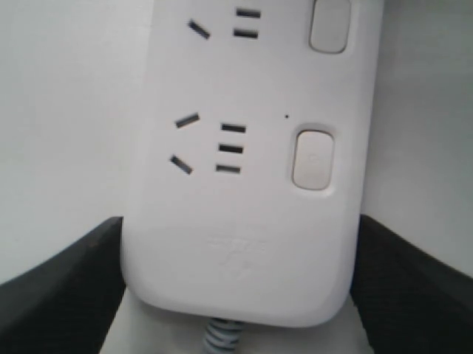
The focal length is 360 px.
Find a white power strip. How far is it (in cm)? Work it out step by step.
Position in the image: (240, 228)
Edge pixels: (140, 141), (364, 166)
Span in the image = sqrt((364 - 140)^2 + (166 - 141)^2) = 225 px
Actual span: about 7.0 cm
Distance = focal length * actual span / span in the image = 360 * 7.0 / 225 = 11.2 cm
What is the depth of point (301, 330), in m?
0.139
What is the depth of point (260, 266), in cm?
10.8
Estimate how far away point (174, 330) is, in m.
0.140
